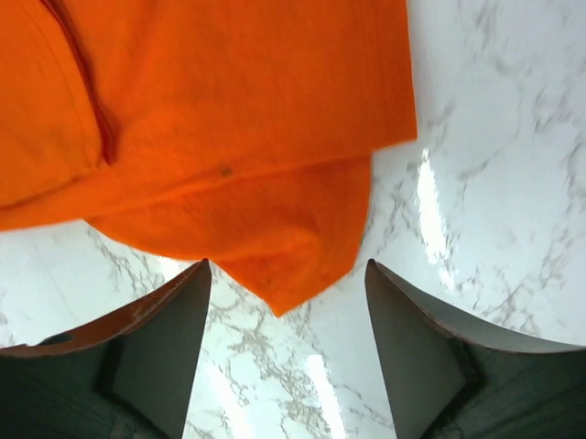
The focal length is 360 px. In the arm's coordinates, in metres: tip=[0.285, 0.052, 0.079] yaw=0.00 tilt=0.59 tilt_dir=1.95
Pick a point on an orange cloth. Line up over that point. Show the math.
Orange cloth: at (236, 116)
Where the gripper would land: (311, 225)
Offset right in the image ≈ -0.045 m
Offset up in the image ≈ 0.058 m
Image right, in the arm's axes = (cos(yaw), sin(yaw)) = (cos(0.00), sin(0.00)) = (1.000, 0.000)
Image up, in the arm's axes = (-sin(yaw), cos(yaw)) = (0.000, 1.000)
Move = offset right × image right + offset up × image up = -0.045 × (1.000, 0.000) + 0.058 × (0.000, 1.000) = (-0.045, 0.058) m
New position = tip + move = (0.285, 0.052) + (-0.045, 0.058) = (0.240, 0.110) m
Length of the move = √((-0.045)² + 0.058²) = 0.073 m
Lined up to begin with (within 0.02 m)? 0.073 ≥ 0.02, so no
